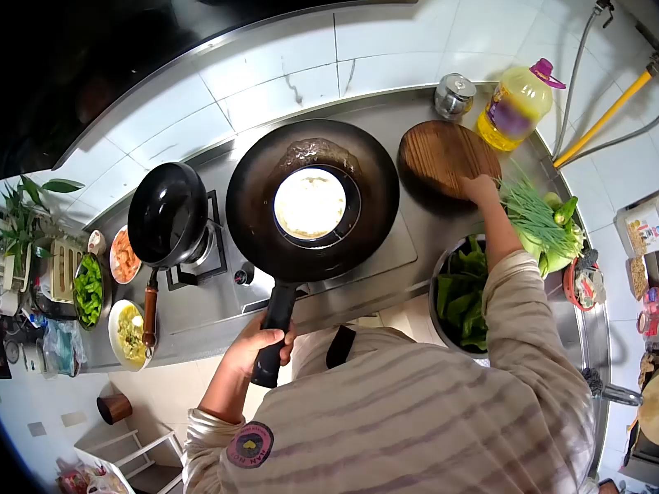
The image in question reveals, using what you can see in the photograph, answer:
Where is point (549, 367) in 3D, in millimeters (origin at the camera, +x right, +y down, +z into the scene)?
(217, 123, 160)

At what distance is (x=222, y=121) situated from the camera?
0.698m

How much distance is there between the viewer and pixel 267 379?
11.81 inches

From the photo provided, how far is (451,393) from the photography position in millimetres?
194

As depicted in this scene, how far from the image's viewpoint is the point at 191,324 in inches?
26.01

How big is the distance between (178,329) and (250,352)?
486mm

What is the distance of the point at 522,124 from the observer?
0.510 m

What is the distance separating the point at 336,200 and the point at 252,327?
0.807 ft

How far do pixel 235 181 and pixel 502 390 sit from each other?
525mm

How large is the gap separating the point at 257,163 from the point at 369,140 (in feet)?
0.761

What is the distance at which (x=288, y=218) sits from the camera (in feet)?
1.443

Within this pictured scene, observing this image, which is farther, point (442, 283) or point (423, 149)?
point (423, 149)

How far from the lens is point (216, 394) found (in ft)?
1.034

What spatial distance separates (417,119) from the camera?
740 mm

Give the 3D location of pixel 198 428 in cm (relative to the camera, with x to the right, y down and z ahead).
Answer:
(-20.6, 27.0, 27.3)

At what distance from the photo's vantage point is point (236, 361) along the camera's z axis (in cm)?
33.0

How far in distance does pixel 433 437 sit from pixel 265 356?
0.787ft

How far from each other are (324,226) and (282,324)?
0.180 meters

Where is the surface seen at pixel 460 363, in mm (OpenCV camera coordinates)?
(140, 128, 229)
